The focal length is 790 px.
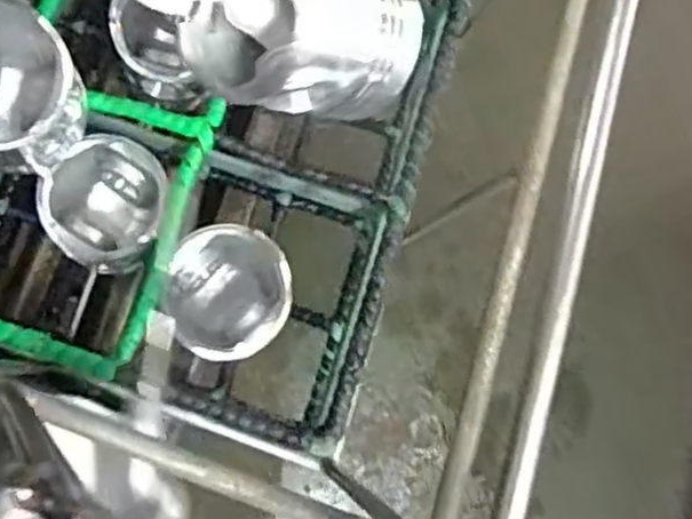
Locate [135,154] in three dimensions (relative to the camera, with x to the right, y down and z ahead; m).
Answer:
(-0.140, -0.070, 0.496)

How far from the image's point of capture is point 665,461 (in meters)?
1.41

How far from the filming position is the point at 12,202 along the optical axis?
0.55 m

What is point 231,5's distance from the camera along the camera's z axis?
0.36m

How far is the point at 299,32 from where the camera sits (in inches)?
13.60

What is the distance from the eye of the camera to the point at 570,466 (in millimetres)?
1436

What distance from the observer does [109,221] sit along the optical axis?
0.54m

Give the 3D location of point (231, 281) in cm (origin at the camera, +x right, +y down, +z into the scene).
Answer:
(-8.3, 1.3, 54.8)

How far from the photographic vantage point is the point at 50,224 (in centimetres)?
47.9

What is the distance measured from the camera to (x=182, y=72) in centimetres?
50.8

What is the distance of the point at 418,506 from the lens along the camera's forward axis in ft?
4.18

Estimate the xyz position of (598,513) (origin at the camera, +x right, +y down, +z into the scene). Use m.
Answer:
(0.380, 0.389, 1.401)
